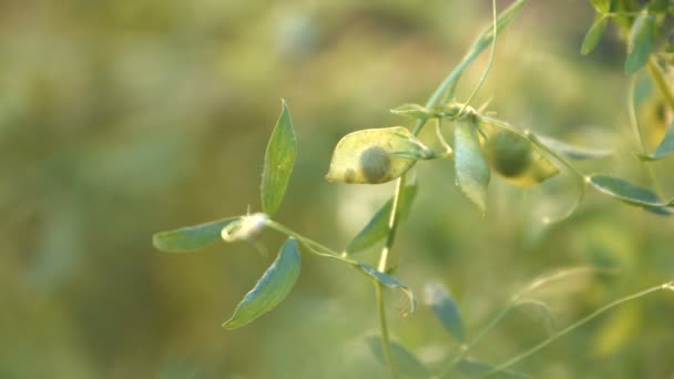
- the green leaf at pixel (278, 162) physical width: 0.4 centimetres
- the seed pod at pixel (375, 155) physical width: 0.8 centimetres
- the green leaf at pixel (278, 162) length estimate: 1.6 centimetres
